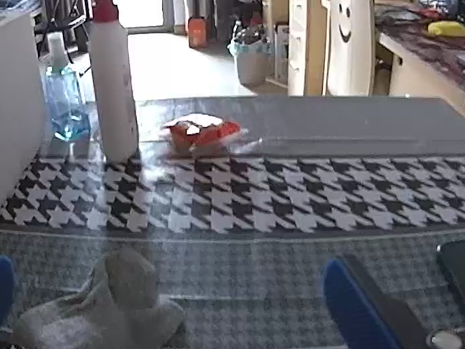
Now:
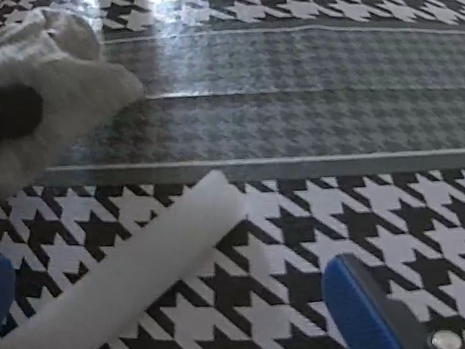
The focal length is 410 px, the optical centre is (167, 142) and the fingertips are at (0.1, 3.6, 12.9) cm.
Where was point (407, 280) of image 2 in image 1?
out of view
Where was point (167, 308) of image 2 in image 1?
out of view
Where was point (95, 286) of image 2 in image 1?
out of view
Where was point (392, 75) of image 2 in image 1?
[320, 285]
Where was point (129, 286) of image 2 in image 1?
out of view
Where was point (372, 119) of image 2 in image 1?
[295, 322]
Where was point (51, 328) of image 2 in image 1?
out of view
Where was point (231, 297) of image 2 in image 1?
out of view
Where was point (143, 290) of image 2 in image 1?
out of view
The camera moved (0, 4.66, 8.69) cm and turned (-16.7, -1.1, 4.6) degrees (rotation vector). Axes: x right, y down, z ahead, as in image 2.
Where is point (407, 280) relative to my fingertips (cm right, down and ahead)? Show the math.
In image 1: out of view, so can't triangulate
Estimated depth ≈ 11.5 cm
Right of the camera ≈ 8.1 cm
Down from the camera ≈ 4.6 cm
Offset = (right, down, depth) - fingertips = (8.1, 4.6, 11.5) - (0.1, 3.6, 12.9) = (8.0, 1.0, -1.4) cm
Would the fingertips close on that exact spot? no
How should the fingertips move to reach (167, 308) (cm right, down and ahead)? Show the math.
In image 1: out of view, so can't triangulate
Estimated depth ≈ 12.4 cm
Right of the camera ≈ 0.0 cm
Down from the camera ≈ 5.3 cm
Offset = (right, down, depth) - fingertips = (0.0, 5.3, 12.4) - (0.1, 3.6, 12.9) = (-0.1, 1.7, -0.5) cm
Would the fingertips close on that exact spot? maybe
